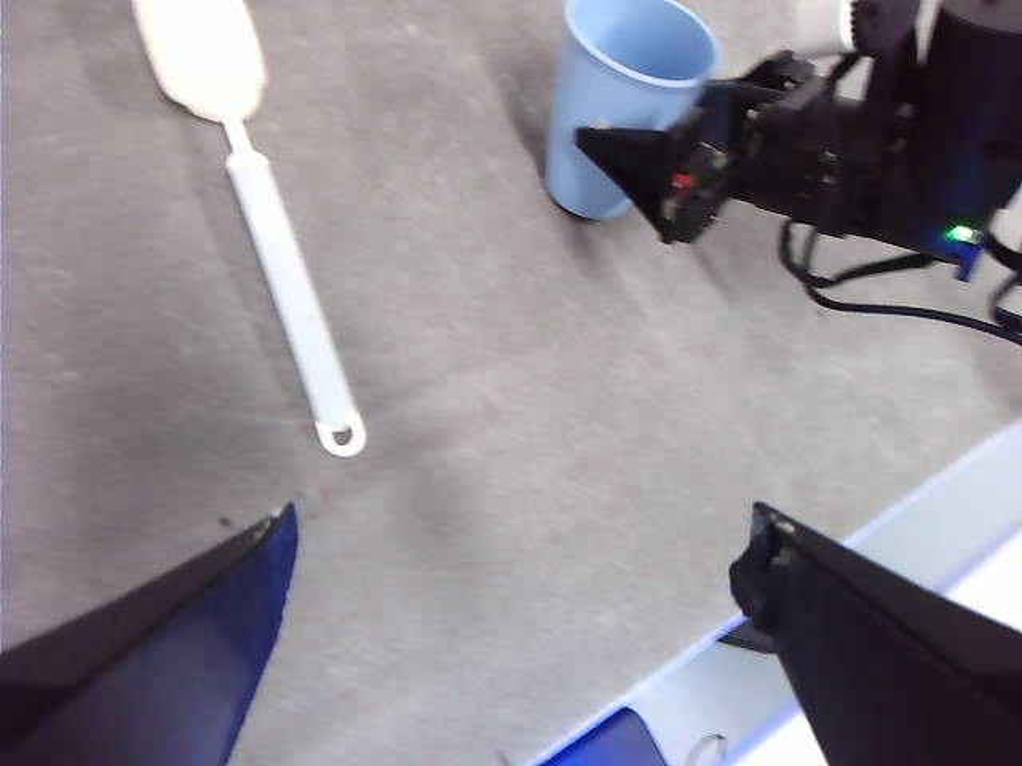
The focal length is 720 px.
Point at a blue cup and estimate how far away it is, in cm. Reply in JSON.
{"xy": [626, 78], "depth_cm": 35.3}
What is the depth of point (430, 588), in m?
0.333
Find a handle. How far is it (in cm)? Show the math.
Pixel: (328, 391)
Opposite edges: (244, 148), (350, 456)
Apparent size = √((350 - 244)² + (456 - 148)²) = 326 px
Actual size ≈ 17.1 cm
Depth = focal length × actual size / apparent size = 720 × 17.1 / 326 = 37.8 cm
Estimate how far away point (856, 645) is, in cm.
9.9
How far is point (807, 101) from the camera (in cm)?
33.0
